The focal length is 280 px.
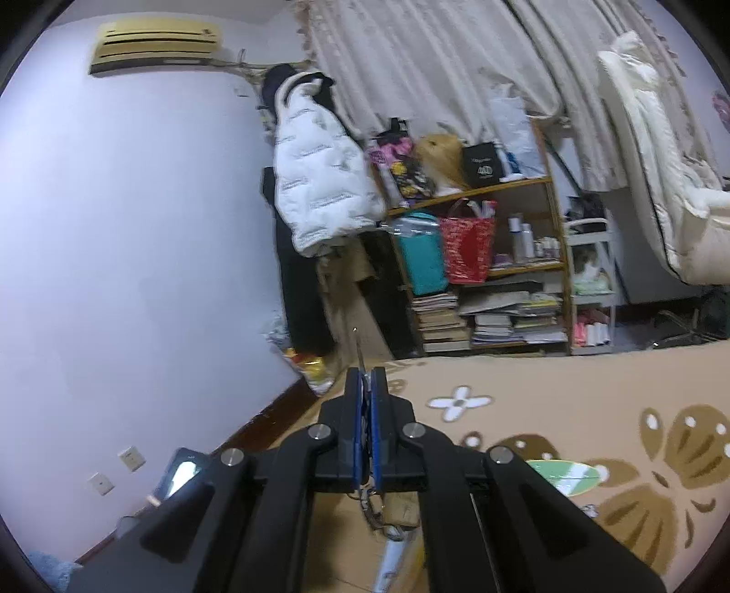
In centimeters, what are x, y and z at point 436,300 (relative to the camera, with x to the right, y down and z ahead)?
(29.7, -1.0, 115.2)

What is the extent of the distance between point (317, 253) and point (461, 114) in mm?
869

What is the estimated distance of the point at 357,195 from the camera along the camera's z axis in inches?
35.66

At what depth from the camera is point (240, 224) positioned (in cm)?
120.5

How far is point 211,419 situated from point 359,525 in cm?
102.6

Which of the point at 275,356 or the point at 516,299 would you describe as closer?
the point at 516,299

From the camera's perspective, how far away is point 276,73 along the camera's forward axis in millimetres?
1058

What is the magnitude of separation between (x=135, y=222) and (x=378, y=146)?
3.385 ft

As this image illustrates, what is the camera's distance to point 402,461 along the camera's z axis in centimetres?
7.1

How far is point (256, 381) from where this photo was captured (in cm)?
122.7

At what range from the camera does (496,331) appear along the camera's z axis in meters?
1.110

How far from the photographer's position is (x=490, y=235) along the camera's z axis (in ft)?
3.075

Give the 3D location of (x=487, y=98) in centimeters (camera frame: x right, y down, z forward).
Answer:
(50.3, -84.2, 85.6)

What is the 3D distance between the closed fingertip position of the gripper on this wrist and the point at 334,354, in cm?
115.4

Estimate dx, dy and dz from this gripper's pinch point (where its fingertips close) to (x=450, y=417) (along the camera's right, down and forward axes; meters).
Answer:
(0.139, 0.153, 0.294)

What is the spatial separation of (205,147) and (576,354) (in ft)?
6.288

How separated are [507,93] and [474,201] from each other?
20.15 inches

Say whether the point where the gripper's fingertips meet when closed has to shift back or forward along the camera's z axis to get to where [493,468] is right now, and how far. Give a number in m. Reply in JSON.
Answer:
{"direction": "back", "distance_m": 0.068}

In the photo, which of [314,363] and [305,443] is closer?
[305,443]

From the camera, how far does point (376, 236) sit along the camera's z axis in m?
1.320

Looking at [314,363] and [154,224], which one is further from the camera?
[314,363]

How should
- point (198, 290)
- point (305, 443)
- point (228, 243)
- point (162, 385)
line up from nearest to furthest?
point (305, 443) → point (162, 385) → point (198, 290) → point (228, 243)

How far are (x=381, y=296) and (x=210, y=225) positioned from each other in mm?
854

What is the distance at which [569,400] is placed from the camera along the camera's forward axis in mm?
346

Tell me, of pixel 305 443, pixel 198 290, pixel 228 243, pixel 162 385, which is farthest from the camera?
pixel 228 243

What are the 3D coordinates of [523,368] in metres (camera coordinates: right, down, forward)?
(0.303, 0.127, 0.470)

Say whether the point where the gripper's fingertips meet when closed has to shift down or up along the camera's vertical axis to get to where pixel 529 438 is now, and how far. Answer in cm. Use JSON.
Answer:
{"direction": "down", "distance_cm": 15.7}
